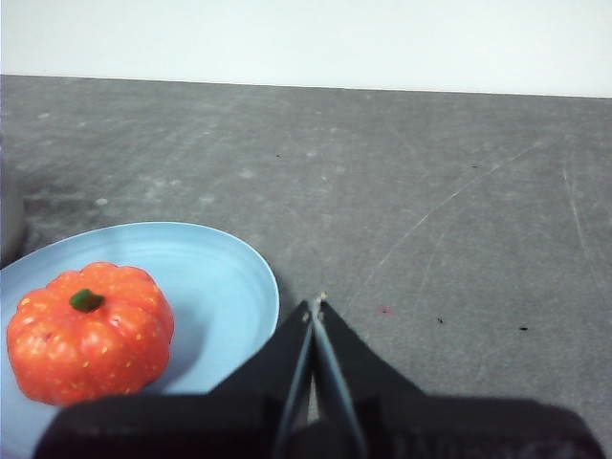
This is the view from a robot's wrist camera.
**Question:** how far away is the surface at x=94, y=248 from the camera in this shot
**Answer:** 328 mm

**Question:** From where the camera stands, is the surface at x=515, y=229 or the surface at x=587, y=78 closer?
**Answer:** The surface at x=515, y=229

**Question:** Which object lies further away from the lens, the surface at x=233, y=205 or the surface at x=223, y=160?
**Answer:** The surface at x=223, y=160

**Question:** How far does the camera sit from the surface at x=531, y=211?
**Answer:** 398 mm

